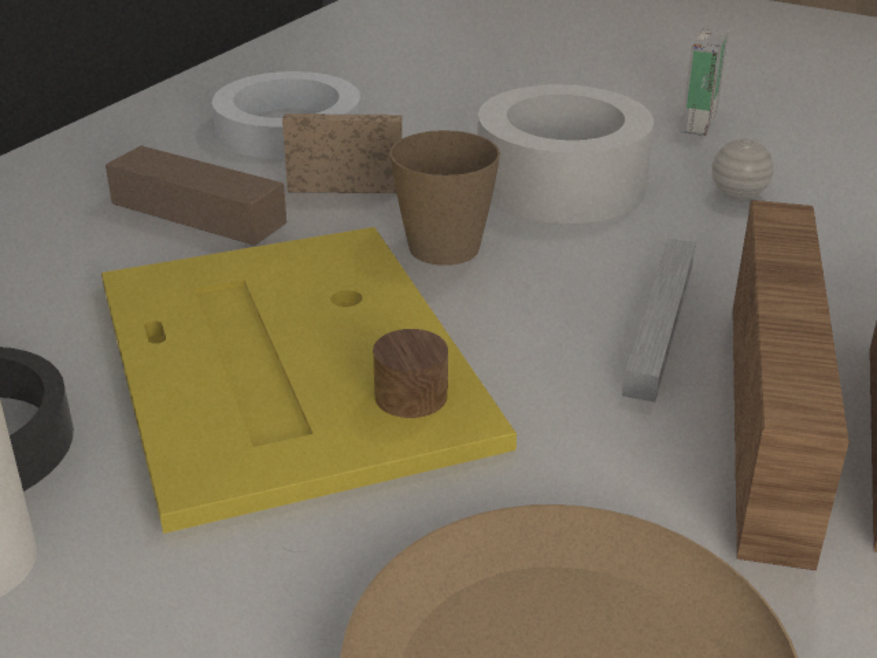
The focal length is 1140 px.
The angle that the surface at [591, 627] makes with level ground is 0°.
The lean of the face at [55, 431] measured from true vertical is 0°.
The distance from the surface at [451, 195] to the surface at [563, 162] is 4 in.
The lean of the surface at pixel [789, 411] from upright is 90°.
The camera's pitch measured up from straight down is 57°.
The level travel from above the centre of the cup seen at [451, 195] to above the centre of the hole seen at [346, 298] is 4 in.
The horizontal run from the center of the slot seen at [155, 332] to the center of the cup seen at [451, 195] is 7 in.
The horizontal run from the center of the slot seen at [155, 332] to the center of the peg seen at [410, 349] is 6 in.
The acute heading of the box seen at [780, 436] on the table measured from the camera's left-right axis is 78°.
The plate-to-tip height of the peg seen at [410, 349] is 1 in.
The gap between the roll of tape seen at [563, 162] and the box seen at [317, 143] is 2 in.
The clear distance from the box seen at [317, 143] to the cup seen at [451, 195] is 2 in.
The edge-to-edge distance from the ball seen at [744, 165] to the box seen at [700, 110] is 3 in.
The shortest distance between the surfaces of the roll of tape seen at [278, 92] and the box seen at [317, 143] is 2 in.
